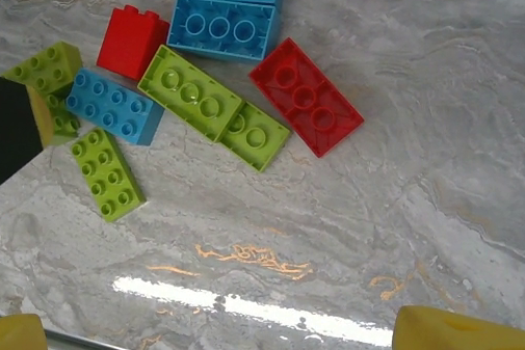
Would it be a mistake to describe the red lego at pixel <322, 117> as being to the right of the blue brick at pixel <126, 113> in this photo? No
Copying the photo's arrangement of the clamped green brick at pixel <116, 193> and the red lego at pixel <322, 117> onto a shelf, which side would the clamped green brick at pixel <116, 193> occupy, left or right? Left
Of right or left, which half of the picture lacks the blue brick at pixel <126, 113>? Right
